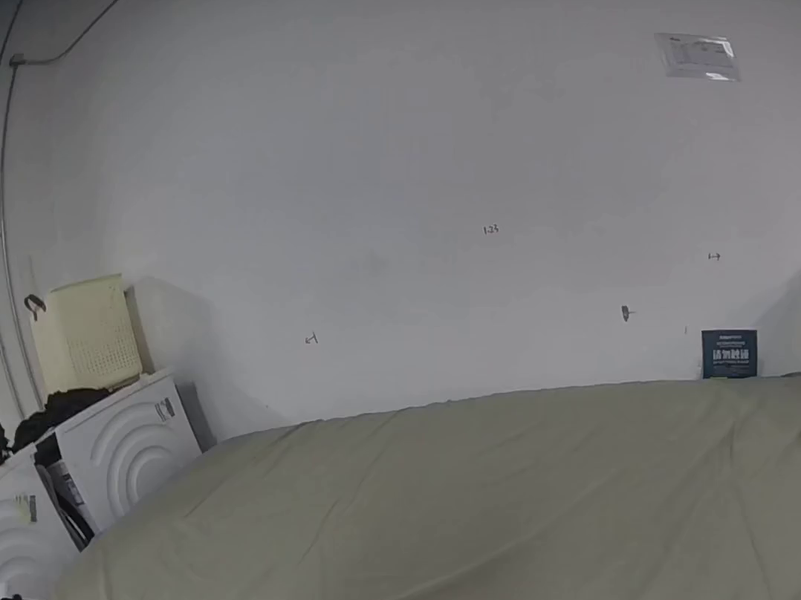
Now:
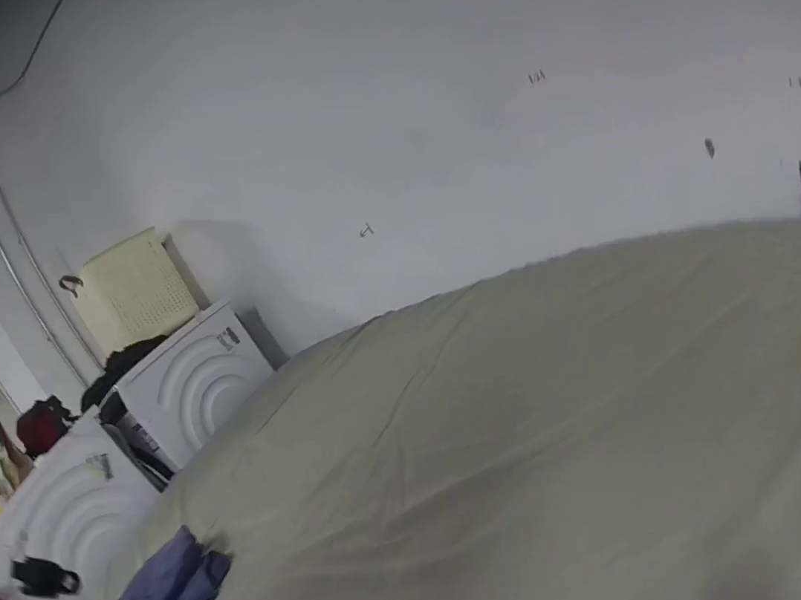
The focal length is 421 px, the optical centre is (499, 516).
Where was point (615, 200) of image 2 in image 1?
[535, 351]
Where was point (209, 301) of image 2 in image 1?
[155, 366]
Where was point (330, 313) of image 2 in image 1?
[263, 408]
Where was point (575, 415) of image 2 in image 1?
[469, 560]
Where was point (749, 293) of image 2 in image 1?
[628, 460]
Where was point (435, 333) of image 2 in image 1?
[359, 457]
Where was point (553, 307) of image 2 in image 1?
[464, 453]
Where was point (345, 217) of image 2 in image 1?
[296, 321]
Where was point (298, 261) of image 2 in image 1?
[244, 350]
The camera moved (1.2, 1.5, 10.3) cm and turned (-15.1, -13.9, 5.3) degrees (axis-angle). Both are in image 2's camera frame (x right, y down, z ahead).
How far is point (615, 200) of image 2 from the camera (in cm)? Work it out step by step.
Same point in image 1: (535, 351)
Lens distortion: too large to triangulate
Depth by eye ≈ 83.7 cm
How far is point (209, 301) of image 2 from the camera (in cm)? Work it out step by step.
Same point in image 1: (155, 366)
Lens distortion: too large to triangulate
Depth by eye ≈ 137.0 cm
